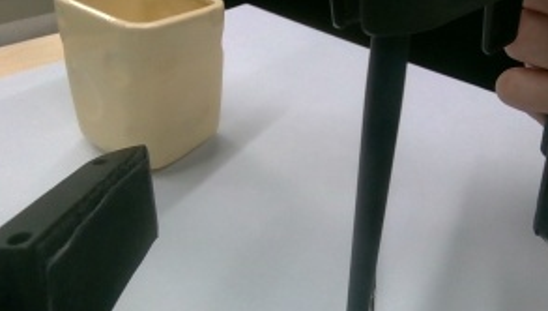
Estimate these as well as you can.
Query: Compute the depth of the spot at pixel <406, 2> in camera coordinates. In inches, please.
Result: 2.5in
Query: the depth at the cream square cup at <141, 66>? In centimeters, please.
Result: 23.8cm
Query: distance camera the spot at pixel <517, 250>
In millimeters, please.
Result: 272mm
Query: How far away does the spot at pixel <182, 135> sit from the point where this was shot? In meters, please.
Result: 0.288m
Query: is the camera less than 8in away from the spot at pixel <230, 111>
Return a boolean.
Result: false
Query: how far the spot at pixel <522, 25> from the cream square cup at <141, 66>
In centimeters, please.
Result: 19.4cm
